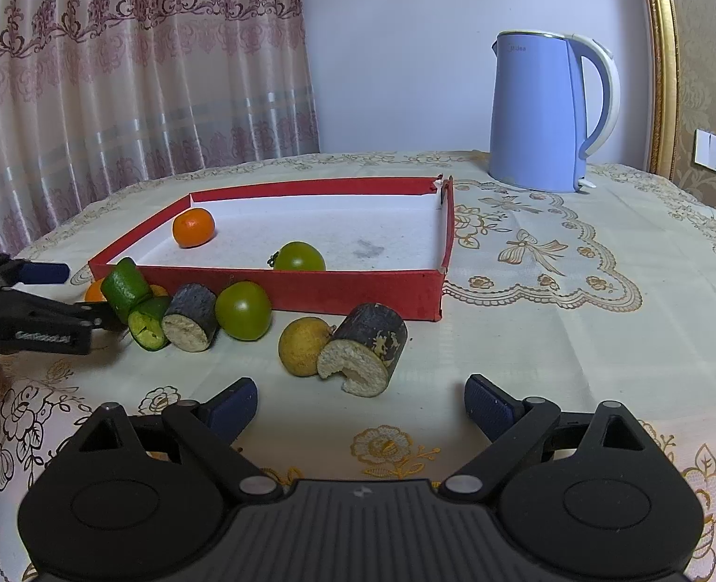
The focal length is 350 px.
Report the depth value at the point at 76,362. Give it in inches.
Somewhere near 7.7 in.

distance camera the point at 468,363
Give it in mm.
178 mm from the camera.

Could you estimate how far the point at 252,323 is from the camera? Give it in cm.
Maybe 19.8 cm.

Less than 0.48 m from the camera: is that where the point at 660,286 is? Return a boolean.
True

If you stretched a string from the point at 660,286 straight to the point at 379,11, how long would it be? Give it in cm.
Best guess: 124.0 cm.

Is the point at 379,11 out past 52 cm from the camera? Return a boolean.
True

